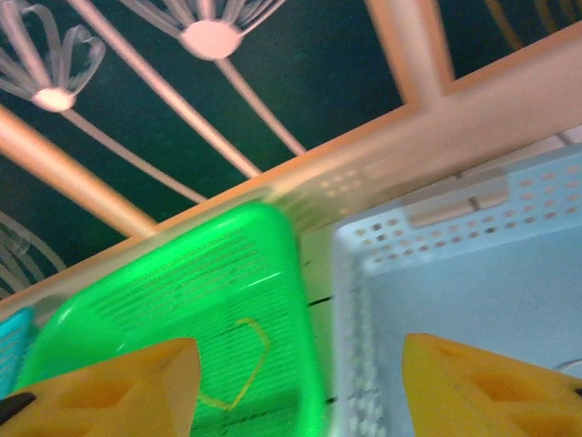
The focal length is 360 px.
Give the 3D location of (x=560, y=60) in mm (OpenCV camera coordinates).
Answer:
(228, -136, 300)

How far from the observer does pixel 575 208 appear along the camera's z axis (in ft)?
0.923

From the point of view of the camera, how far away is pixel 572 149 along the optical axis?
0.816 feet

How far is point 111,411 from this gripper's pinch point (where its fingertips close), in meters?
0.047

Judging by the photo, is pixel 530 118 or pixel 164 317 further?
pixel 164 317

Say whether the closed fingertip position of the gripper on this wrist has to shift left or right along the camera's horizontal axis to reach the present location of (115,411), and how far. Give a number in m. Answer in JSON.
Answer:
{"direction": "left", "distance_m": 0.031}

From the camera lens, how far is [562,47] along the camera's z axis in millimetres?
293

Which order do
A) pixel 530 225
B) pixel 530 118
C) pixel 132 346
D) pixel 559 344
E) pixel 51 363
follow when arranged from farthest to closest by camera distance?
pixel 132 346, pixel 51 363, pixel 530 118, pixel 530 225, pixel 559 344

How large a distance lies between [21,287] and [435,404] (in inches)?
24.15

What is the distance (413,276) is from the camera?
1.108 ft

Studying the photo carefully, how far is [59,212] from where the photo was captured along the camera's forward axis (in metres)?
0.407

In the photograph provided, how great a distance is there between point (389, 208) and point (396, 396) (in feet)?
0.500

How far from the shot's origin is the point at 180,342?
8.4 cm

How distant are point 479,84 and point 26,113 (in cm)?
40.1

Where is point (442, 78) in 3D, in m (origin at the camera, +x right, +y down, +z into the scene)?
(0.131, -0.124, 0.309)

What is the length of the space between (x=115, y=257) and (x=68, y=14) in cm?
29.7

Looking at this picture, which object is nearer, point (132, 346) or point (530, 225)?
point (530, 225)

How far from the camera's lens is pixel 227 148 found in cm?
35.4

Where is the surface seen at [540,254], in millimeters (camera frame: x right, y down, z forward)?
(208, 27, 296)

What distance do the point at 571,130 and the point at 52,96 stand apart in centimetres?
48.2

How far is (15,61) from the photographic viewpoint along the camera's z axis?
0.281m

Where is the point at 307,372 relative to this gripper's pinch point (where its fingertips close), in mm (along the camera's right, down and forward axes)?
(9, 67, 148)

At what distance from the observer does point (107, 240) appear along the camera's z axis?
448 millimetres

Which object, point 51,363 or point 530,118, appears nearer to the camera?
point 530,118

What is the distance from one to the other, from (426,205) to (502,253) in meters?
0.086

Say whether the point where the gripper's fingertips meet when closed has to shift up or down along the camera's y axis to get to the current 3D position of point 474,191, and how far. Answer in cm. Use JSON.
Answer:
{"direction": "up", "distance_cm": 5.8}

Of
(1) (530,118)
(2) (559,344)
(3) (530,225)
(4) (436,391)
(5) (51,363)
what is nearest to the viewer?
(4) (436,391)
